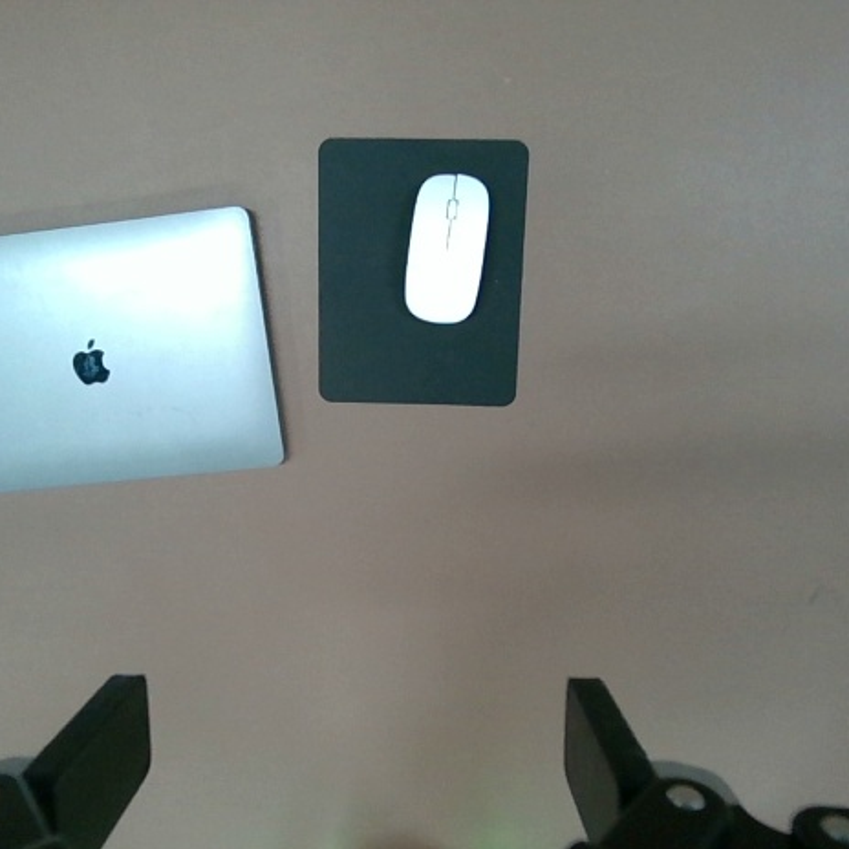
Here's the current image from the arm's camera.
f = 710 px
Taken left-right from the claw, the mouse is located 4.8 cm to the right.
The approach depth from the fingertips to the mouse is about 39.9 cm.
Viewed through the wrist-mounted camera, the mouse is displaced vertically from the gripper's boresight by 20.2 cm up.
